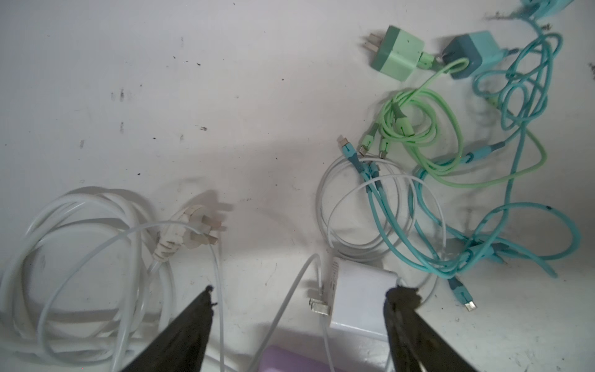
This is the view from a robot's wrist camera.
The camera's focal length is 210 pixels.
If this picture were projected onto a screen, which side would the mint charger near (397, 53) be on for the audience in front: right or left?
1) right
2) left
1
Tapping the teal charger near (473, 53) on its left edge sends it which way, away from the centre or toward the centre of the image?
1) toward the centre
2) away from the centre
2
